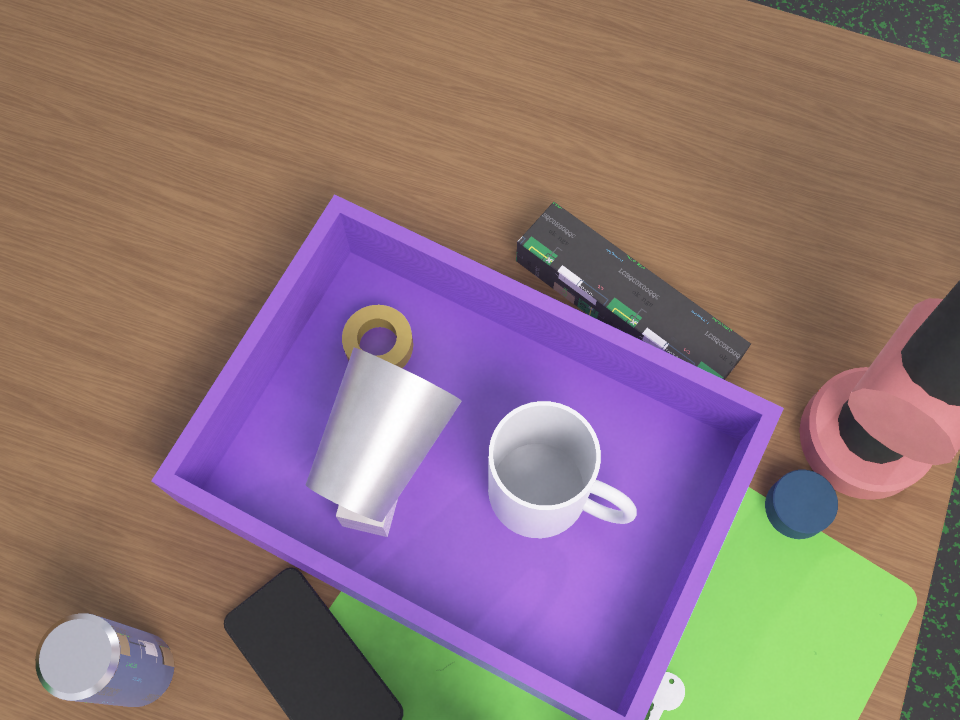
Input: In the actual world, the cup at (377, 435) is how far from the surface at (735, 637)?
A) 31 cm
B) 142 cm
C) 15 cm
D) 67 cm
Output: A)
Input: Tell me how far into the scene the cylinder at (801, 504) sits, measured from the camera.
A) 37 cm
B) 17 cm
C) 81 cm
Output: C)
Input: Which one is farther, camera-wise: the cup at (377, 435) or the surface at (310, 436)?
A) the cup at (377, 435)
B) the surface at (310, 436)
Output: B)
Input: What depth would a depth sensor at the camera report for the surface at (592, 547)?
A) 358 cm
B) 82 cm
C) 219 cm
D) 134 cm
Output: B)
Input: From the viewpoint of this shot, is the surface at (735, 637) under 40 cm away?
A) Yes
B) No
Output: B)
